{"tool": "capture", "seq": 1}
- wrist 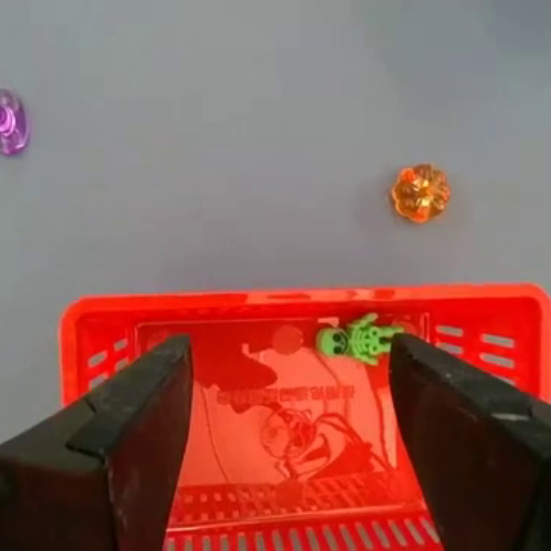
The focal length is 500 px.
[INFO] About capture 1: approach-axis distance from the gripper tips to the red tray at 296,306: 53 mm.
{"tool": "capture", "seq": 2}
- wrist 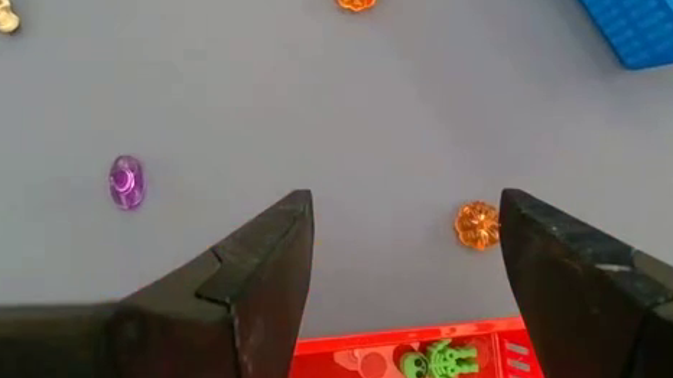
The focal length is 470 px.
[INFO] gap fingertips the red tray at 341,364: 131 mm.
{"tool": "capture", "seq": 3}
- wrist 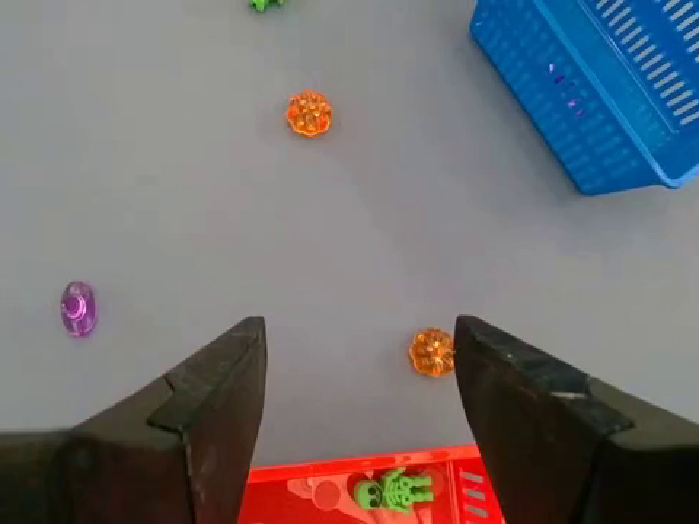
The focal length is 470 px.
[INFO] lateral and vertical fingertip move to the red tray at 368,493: 11 mm right, 113 mm down.
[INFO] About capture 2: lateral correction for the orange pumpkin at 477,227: Right.
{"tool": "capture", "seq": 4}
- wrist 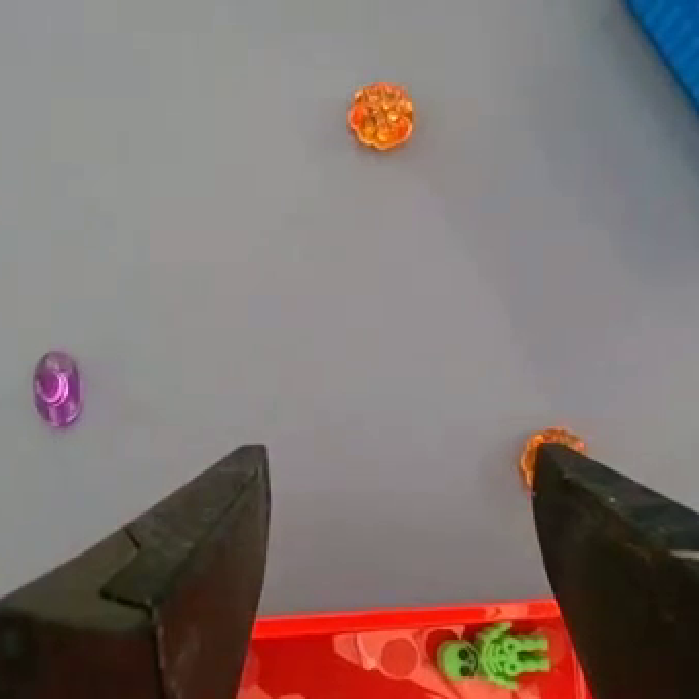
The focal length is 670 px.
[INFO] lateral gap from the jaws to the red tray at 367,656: 3 mm left.
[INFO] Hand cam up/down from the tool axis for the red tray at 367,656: Down.
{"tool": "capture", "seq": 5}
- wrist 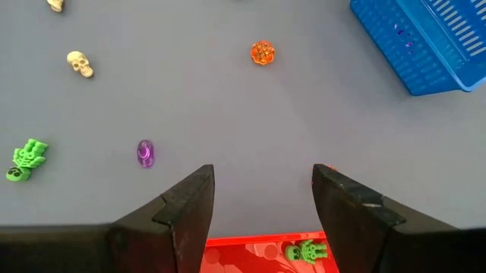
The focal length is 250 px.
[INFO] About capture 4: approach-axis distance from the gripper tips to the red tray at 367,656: 68 mm.
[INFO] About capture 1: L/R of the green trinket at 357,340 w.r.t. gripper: Right.
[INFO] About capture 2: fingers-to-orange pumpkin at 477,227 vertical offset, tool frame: 69 mm down.
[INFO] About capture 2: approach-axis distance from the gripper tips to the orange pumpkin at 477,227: 105 mm.
